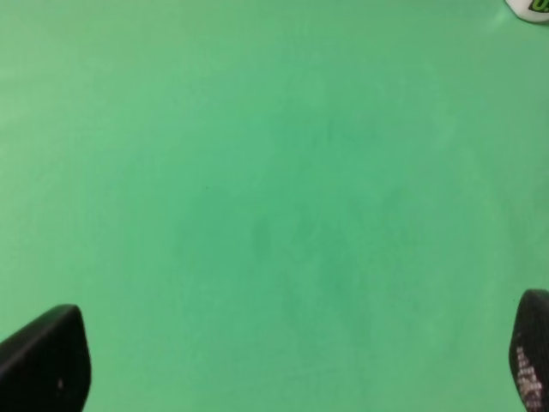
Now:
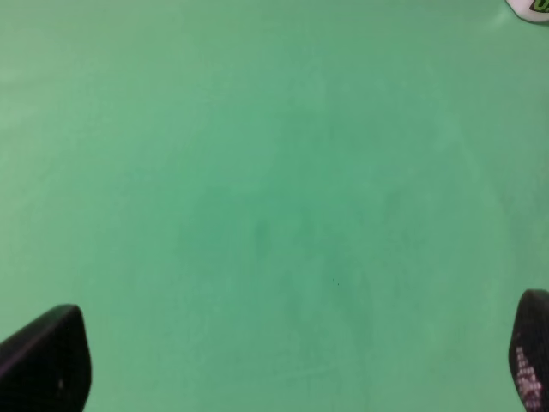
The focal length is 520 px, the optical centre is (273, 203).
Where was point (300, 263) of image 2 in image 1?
[300, 263]
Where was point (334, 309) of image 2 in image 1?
[333, 309]
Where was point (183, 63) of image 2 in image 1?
[182, 61]
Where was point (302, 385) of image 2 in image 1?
[302, 386]
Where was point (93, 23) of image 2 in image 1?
[91, 21]
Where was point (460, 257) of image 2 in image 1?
[460, 256]
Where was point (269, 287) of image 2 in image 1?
[269, 287]
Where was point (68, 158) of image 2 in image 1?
[66, 157]
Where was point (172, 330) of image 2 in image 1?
[172, 329]
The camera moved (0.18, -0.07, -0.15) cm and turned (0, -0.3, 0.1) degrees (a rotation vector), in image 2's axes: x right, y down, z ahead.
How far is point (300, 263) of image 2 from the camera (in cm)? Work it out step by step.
Match in image 1: (300, 263)
Lens distortion: small
Without the rotation = (300, 263) rotated by (0, 0.3, -0.1) degrees = (303, 263)
Shift in x = 303 - 300 = 3 px, too small to triangulate
Depth ≈ 37.1 cm
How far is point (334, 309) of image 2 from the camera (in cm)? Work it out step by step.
Match in image 1: (333, 309)
Lens distortion: small
Without the rotation = (333, 309) rotated by (0, 0.3, -0.1) degrees = (336, 309)
Shift in x = 336 - 334 = 2 px, too small to triangulate
Depth ≈ 35.7 cm
